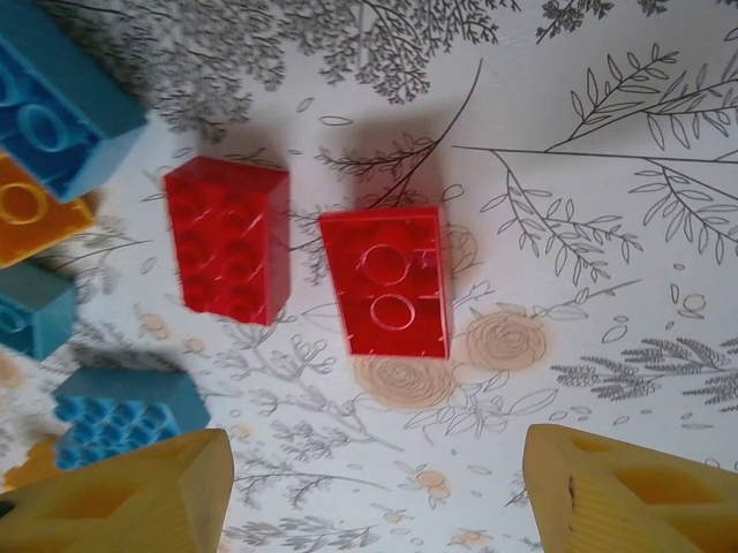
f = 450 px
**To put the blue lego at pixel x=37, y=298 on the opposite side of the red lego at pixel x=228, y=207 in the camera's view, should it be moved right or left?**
right

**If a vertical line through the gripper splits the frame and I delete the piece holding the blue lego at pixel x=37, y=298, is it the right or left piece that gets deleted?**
left

